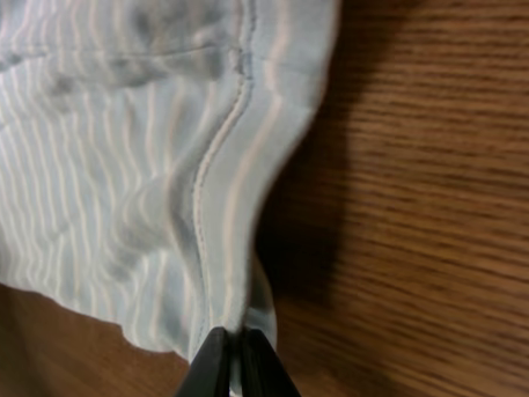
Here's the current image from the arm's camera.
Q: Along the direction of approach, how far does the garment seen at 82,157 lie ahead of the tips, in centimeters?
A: Approx. 5.8 cm
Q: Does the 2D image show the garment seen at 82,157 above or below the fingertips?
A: Above
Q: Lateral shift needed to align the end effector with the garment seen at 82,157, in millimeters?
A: 58 mm to the left
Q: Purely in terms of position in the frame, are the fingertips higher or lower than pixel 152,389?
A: Higher
